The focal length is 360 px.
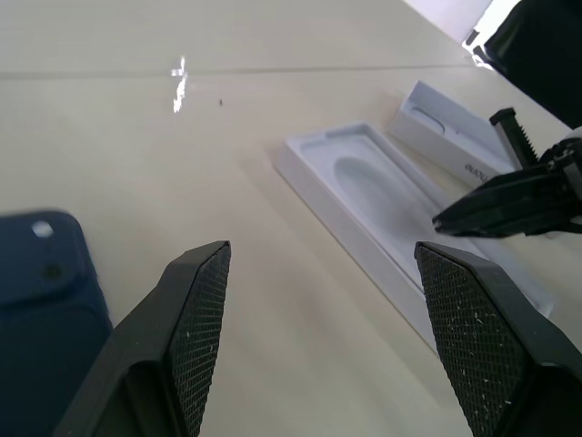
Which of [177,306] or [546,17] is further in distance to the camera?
[546,17]

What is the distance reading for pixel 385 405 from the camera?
0.539 feet

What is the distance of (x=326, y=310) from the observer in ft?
0.61

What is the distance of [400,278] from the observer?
0.20 metres

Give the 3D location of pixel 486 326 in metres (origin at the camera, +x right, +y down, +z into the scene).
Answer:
(0.037, 0.020, 0.067)

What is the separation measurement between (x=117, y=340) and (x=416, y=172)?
25.9cm

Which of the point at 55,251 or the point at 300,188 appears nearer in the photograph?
the point at 55,251

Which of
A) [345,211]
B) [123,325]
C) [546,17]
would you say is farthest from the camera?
[546,17]

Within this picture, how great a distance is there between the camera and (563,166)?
0.590 feet

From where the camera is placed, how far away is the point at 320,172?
0.775 feet

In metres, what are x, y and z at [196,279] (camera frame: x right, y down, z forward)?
(-0.019, 0.012, 0.073)

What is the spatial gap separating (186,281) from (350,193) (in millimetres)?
185

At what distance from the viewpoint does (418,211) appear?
0.854ft

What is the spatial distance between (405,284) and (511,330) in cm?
14.4

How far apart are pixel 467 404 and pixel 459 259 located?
3.1 cm

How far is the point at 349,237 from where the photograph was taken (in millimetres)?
217

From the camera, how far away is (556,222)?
18.5 cm

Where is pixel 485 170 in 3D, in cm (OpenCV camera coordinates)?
(17.0, -4.4, 31.2)

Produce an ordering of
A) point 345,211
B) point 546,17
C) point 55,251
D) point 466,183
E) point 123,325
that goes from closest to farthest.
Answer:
point 123,325 < point 55,251 < point 345,211 < point 466,183 < point 546,17

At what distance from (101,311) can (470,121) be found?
0.39m

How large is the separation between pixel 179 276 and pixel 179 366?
19mm

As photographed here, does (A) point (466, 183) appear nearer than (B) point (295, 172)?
No

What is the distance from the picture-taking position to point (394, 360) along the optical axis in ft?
0.60
